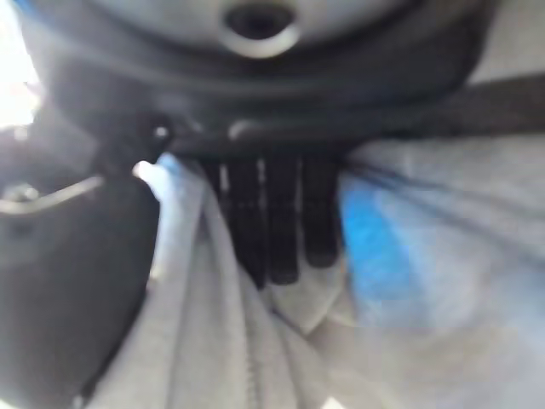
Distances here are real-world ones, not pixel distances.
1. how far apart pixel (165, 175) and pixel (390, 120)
7.0 centimeters
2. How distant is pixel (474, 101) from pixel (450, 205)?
2.5 centimeters
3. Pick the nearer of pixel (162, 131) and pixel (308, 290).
Pixel (162, 131)
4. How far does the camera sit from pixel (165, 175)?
8.5 centimeters
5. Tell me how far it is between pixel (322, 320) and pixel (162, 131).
8.5 centimeters
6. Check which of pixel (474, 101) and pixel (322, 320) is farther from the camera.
Pixel (322, 320)
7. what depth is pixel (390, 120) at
6.7 centimeters
